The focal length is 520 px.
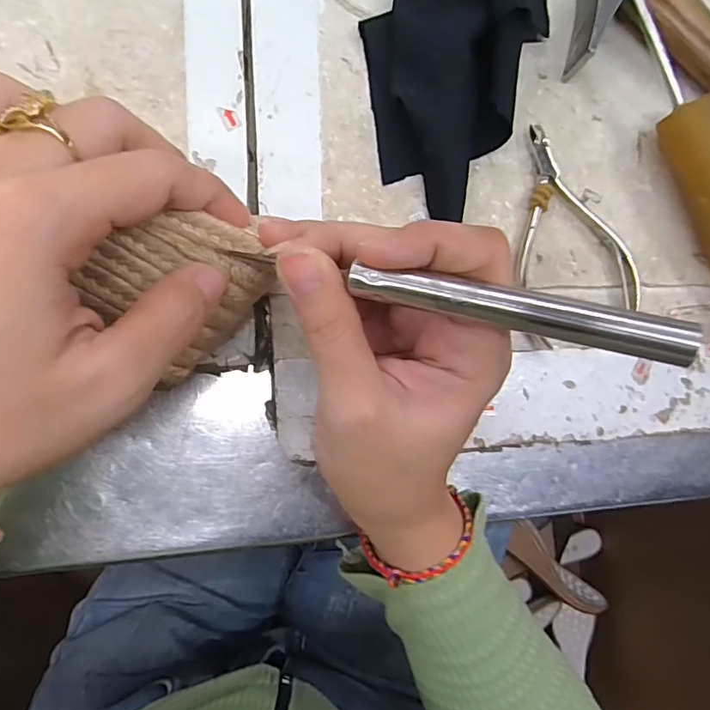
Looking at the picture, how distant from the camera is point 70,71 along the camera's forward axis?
22.0 cm

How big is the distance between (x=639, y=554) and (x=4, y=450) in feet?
3.447

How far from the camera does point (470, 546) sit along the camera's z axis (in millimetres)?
206

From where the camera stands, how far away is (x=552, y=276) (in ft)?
0.795

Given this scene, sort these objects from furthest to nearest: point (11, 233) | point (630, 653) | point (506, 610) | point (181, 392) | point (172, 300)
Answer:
point (630, 653)
point (181, 392)
point (506, 610)
point (172, 300)
point (11, 233)

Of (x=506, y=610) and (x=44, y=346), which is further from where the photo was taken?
(x=506, y=610)

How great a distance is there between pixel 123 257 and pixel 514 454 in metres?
0.195

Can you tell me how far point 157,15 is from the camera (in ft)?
0.738

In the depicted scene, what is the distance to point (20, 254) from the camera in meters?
0.128

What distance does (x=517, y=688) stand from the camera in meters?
0.217

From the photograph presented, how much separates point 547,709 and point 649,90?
292 mm

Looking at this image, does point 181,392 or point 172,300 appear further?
point 181,392

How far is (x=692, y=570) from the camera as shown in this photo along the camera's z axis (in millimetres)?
807

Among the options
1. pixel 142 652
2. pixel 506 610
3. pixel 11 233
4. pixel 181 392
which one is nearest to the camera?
pixel 11 233

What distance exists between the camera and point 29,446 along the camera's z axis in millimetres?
134

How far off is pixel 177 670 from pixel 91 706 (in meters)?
0.061

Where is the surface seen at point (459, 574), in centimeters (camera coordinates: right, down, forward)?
(4.1, 8.7, 20.3)

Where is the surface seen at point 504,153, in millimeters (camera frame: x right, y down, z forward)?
(71, -95, 242)

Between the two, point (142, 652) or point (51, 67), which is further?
point (142, 652)

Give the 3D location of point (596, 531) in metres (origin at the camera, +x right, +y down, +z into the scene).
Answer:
(0.487, 0.357, 1.029)

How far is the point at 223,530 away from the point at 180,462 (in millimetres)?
37

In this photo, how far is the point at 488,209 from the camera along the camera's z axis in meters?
0.242

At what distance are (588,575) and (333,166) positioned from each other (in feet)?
3.617
